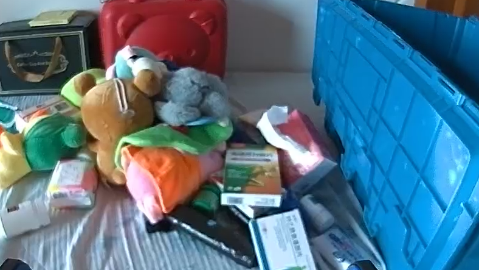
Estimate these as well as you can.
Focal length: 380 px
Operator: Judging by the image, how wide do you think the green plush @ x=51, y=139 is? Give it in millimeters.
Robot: 79
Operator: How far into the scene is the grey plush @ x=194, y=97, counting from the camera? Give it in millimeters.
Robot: 576
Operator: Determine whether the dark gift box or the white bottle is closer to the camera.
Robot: white bottle
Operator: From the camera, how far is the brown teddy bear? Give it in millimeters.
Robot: 569
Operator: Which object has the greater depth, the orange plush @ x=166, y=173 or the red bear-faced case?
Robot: red bear-faced case
